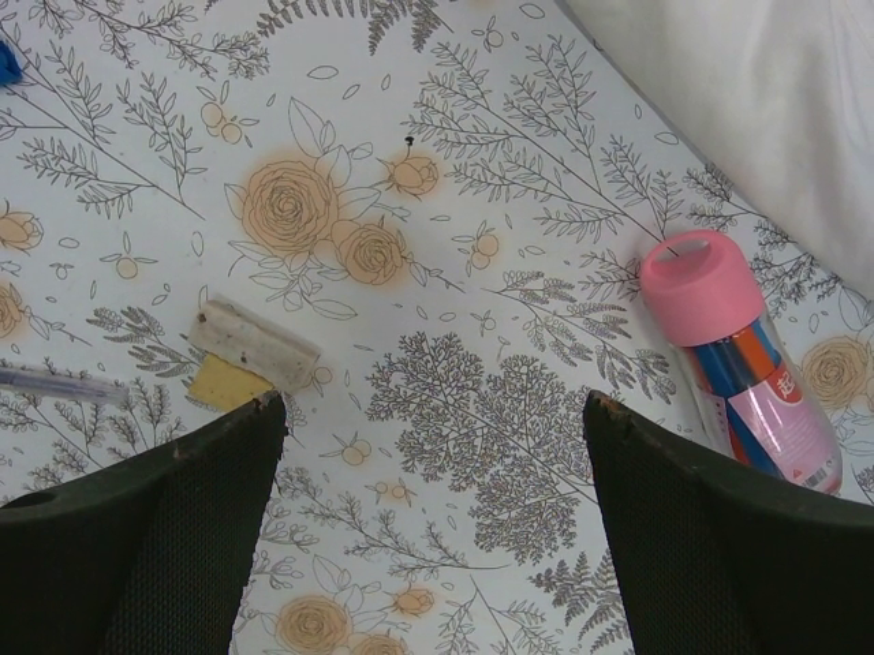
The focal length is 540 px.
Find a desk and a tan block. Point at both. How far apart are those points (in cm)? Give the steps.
Desk: pixel (519, 410), depth ≈ 26.4 cm
Tan block: pixel (253, 360), depth ≈ 23.7 cm
Difference across the image ≈ 12.5 cm
Depth difference = 26.4 − 23.7 = 2.7 cm
Straight-line distance = √(difference across the image² + depth difference²) = √(12.5² + 2.7²) = 12.8 cm
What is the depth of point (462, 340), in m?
0.25
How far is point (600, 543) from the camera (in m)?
0.29
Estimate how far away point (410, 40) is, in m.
0.22
